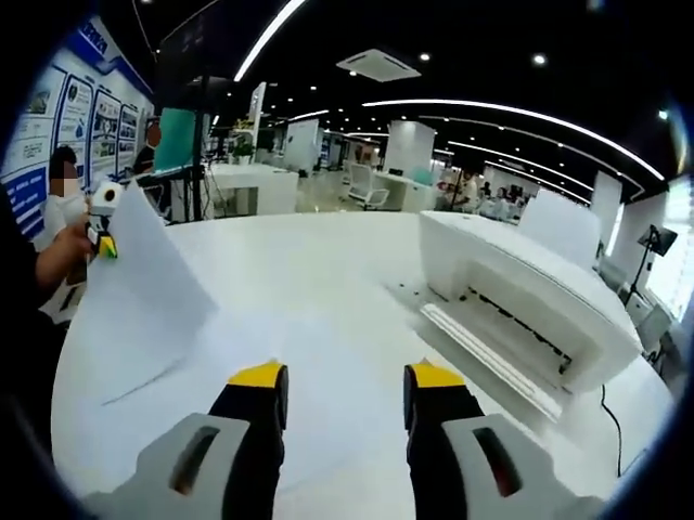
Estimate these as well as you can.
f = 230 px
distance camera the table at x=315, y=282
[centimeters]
Around 38.8 centimeters.
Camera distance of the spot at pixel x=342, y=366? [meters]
Around 0.237 meters.
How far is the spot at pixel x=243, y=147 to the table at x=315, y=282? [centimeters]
Around 315.8 centimeters.
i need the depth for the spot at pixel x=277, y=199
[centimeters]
Around 200.5 centimeters.
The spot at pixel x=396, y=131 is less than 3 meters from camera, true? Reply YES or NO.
NO.
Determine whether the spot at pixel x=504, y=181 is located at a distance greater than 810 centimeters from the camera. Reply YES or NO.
NO.
